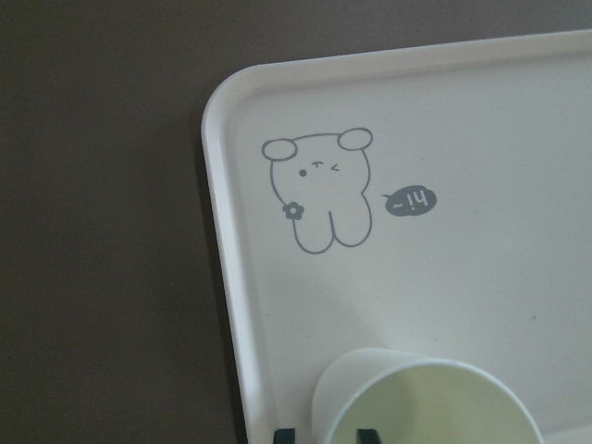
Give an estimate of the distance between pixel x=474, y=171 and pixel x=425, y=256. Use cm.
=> about 5.5 centimetres
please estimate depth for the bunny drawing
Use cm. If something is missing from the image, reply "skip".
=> about 22.5 centimetres
